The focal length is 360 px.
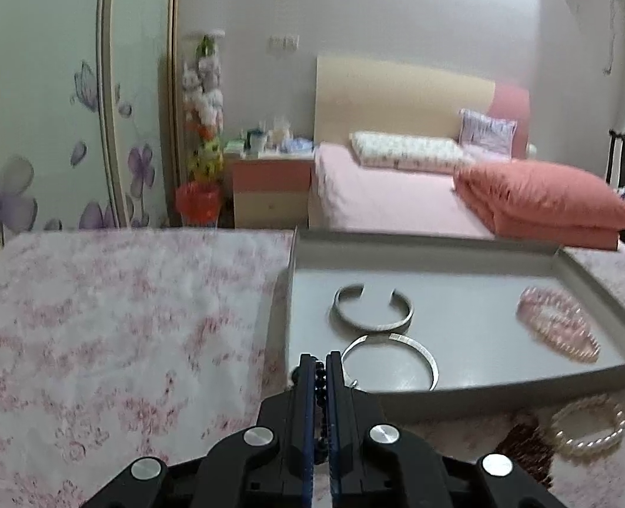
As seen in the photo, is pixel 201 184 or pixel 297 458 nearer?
pixel 297 458

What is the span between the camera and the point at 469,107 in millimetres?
2092

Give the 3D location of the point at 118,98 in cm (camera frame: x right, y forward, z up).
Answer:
(-85.3, 133.1, 69.5)

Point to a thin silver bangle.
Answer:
(395, 361)

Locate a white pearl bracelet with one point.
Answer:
(590, 425)

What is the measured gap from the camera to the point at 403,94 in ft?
6.760

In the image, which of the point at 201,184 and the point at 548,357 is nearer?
the point at 548,357

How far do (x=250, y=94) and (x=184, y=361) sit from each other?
7.034 ft

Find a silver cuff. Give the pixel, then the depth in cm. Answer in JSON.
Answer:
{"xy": [372, 307], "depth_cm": 31.2}

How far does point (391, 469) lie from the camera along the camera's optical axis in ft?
0.211

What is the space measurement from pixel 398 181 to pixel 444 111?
84.9 centimetres

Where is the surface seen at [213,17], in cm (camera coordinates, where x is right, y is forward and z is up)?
(-61.3, 183.0, 146.2)

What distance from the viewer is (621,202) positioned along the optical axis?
43.23 inches

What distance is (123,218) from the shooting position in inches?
58.69

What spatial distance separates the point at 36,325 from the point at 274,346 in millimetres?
227

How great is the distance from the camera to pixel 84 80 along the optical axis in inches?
41.98

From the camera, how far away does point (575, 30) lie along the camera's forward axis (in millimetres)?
1851

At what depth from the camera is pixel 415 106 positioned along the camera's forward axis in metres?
2.089

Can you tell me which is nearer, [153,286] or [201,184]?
[153,286]

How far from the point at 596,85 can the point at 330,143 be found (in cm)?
231.6
